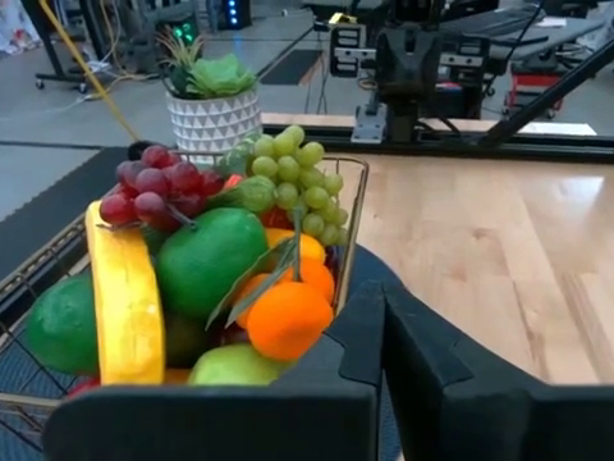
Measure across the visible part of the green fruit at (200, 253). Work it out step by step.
Physical span ≈ 4.9 cm
Edges: (176, 232), (233, 282)
Span in the image = √((233 − 176)² + (282 − 232)²) = 76 px
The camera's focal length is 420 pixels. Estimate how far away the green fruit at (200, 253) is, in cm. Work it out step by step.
Distance = focal length × physical span / span in the image = 420 × 4.9 / 76 = 27.1 cm
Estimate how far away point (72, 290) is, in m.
0.251
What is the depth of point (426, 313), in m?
0.087
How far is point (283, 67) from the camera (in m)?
4.320
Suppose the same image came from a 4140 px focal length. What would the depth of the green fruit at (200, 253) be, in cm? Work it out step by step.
Distance = focal length × physical span / span in the image = 4140 × 4.9 / 76 = 266.9 cm
